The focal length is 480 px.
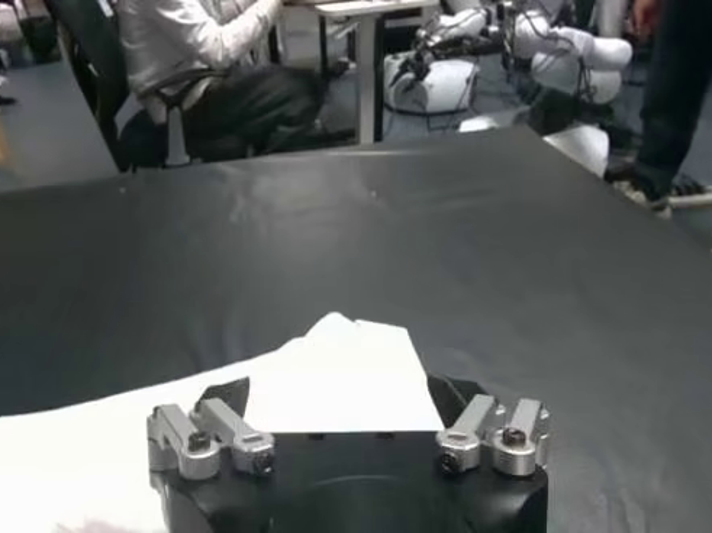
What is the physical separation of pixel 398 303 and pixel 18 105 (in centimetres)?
387.2

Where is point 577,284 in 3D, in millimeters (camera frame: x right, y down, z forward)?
(179, 15, 401)

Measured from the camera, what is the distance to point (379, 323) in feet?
1.21

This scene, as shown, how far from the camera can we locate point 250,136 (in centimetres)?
158.0

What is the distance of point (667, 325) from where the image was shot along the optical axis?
0.36 m

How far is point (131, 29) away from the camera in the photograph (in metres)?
1.37

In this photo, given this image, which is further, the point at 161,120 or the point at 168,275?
the point at 161,120

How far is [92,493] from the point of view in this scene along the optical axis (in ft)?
0.87

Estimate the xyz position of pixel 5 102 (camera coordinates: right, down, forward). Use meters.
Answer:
(-2.490, -1.170, 3.190)

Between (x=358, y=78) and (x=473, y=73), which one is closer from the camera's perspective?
(x=358, y=78)

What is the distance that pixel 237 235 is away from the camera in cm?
46.2

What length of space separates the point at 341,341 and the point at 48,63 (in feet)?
16.65

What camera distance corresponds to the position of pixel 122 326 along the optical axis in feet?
1.22

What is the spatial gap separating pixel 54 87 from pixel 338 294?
4.04 metres

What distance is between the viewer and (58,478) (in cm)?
25.9

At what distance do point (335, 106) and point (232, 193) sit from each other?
2443 mm

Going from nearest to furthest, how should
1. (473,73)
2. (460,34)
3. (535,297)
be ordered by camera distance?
1. (535,297)
2. (460,34)
3. (473,73)

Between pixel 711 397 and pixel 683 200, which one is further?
pixel 683 200

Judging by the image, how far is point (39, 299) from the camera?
39.6 cm

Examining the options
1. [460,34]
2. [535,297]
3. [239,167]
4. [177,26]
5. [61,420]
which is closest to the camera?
[61,420]

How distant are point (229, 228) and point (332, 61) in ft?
11.14

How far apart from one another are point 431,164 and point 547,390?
12.27 inches

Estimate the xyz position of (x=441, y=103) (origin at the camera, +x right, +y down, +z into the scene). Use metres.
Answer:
(0.469, -0.906, 2.715)
